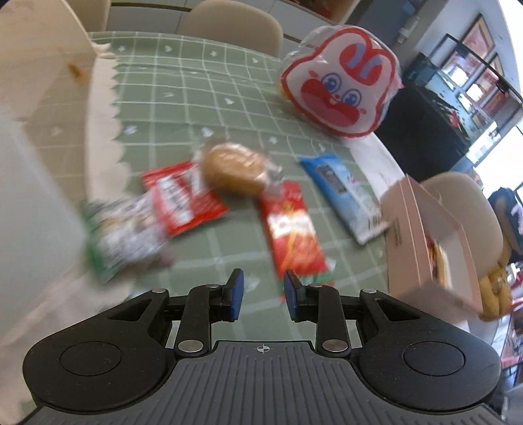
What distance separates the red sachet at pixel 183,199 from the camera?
Roughly 22 cm.

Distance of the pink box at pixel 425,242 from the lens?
It's 25 cm away.

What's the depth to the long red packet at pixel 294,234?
Estimated at 25 cm.

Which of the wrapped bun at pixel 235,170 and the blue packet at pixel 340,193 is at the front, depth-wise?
The wrapped bun is the nearer one.

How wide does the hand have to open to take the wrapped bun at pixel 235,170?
About 5 cm.

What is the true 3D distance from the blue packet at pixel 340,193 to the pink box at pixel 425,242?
Straight line: 13 cm.

